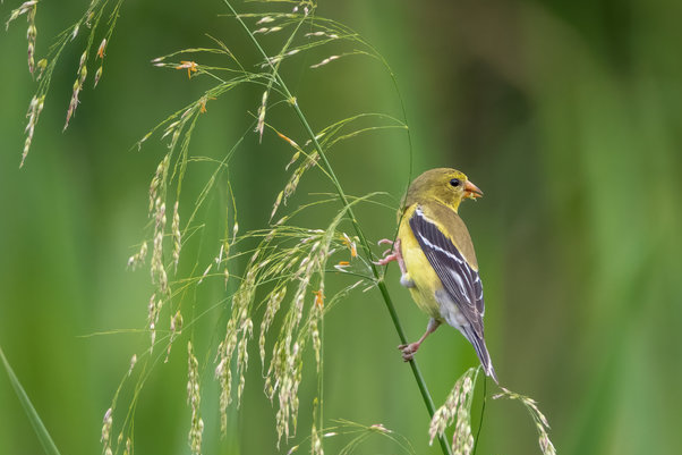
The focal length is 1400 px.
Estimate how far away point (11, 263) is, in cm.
72.2
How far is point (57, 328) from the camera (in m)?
0.670
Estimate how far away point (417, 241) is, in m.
0.734
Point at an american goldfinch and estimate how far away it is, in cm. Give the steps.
Position in the image: (441, 259)
Opposite edges: (425, 173), (493, 379)
Apparent span = √((493 − 425)² + (379 − 173)²) = 217 px
True span ≈ 11.3 cm
Distance from the camera = focal length × true span / apparent span = 1400 × 11.3 / 217 = 72.9 cm
